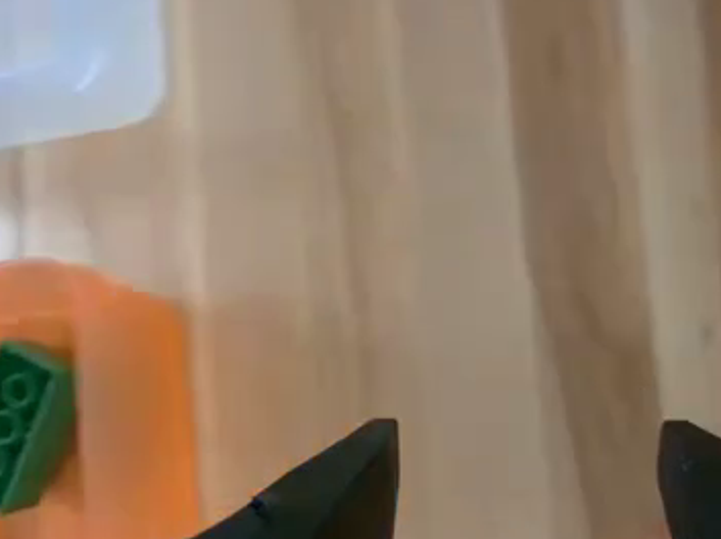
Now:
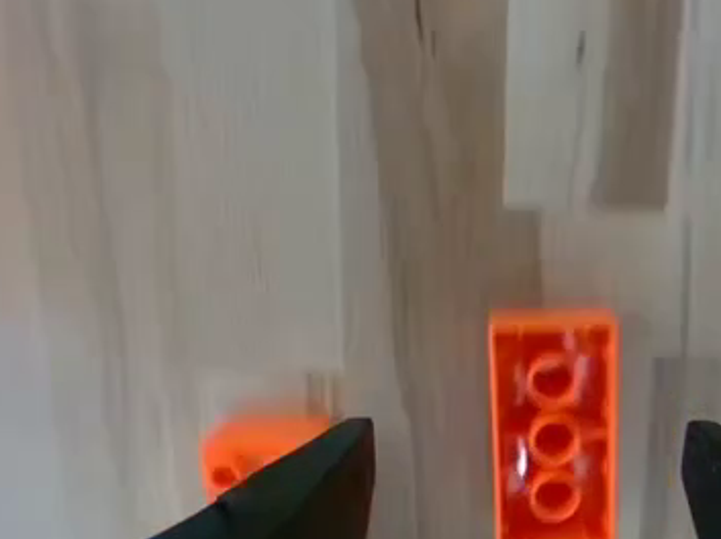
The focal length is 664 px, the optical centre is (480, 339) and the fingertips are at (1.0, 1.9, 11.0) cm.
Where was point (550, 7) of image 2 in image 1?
[681, 309]
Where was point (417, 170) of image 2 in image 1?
[598, 428]
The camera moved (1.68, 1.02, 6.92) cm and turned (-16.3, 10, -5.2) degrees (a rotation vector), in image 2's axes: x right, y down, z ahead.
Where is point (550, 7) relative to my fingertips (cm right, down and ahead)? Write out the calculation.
In image 1: (681, 309)
Lens distortion: small
Without the rotation = (681, 309) rotated by (16.3, -10, 5.2) degrees = (577, 130)
Disparity in y = 130 - 7 = 123 px
Pixels from centre = 130 - 339 = -209 px
Depth = (focal length * move down - pixels from centre * move ahead) / disparity = (664 * 1.02 - (-209) * 6.92) / 123 = (677.28 - (-1446.28)) / 123 = 2123.56 / 123 = 17.3 cm
Right of the camera = (x - centre x) * depth / focal length = (550 - 480) * 17.3 / 664 = 1.8 cm
Down from the camera = (y - centre y) * depth / focal length = (7 - 339) * 17.3 / 664 = -8.7 cm
Offset = (right, down, depth) - fingertips = (1.8, -8.7, 17.3) - (1.0, 1.9, 11.0) = (0.8, -10.6, 6.3) cm
Between the fingers? no
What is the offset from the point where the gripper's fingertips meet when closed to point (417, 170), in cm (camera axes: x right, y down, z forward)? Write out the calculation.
In image 1: (598, 428)
Lens distortion: small
Without the rotation = (598, 428) rotated by (16.3, -10, 5.2) degrees = (481, 243)
Disparity in y = 243 - 170 = 73 px
Pixels from centre = 243 - 339 = -96 px
Depth = (focal length * move down - pixels from centre * move ahead) / disparity = (664 * 1.02 - (-96) * 6.92) / 73 = (677.28 - (-664.32)) / 73 = 1341.6 / 73 = 18.4 cm
Right of the camera = (x - centre x) * depth / focal length = (417 - 480) * 18.4 / 664 = -1.7 cm
Down from the camera = (y - centre y) * depth / focal length = (170 - 339) * 18.4 / 664 = -4.7 cm
Offset = (right, down, depth) - fingertips = (-1.7, -4.7, 18.4) - (1.0, 1.9, 11.0) = (-2.7, -6.6, 7.4) cm
Between the fingers? no
